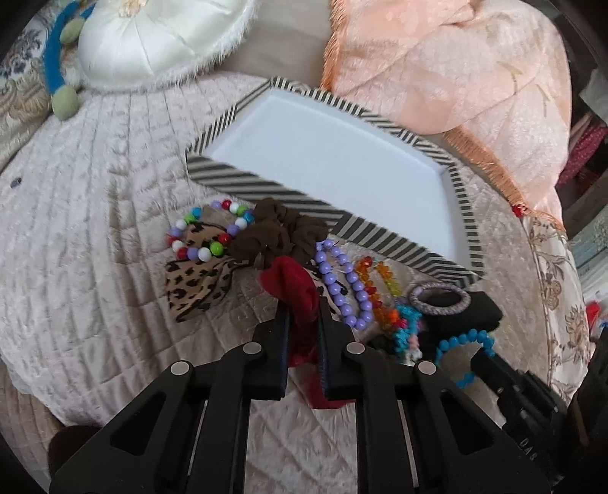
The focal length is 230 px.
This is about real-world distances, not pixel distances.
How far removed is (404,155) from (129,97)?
0.47 m

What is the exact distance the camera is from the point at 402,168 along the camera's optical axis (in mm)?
309

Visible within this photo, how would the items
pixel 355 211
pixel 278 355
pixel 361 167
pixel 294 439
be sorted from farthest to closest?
pixel 361 167 → pixel 355 211 → pixel 294 439 → pixel 278 355

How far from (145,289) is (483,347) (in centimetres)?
26.4

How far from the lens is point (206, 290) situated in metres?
0.15

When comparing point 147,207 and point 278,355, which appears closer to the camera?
point 278,355

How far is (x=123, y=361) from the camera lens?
115 millimetres

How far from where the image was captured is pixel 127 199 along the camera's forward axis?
17.3 centimetres

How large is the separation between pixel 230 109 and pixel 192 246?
16.4 centimetres

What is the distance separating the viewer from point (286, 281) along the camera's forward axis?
4.22 inches

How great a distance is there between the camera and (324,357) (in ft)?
0.26

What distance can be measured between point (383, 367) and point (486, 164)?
0.60m

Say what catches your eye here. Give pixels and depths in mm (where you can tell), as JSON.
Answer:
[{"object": "brown scrunchie", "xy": [281, 228], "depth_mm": 144}, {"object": "leopard-print scrunchie", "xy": [197, 281], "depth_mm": 151}, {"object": "orange bead bracelet", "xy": [376, 285]}, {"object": "peach fringed blanket", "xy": [456, 76], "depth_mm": 288}, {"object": "black-and-white striped tray", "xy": [243, 182], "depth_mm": 188}, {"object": "lilac hair tie", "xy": [439, 300]}]

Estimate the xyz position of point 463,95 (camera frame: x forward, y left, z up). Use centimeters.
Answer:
(30.4, -32.2, 30.4)

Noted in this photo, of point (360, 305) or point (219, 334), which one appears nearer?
point (219, 334)

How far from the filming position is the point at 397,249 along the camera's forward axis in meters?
0.20

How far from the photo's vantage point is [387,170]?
293 mm

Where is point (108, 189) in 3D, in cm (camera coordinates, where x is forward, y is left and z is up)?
(16.9, 19.0, 5.9)
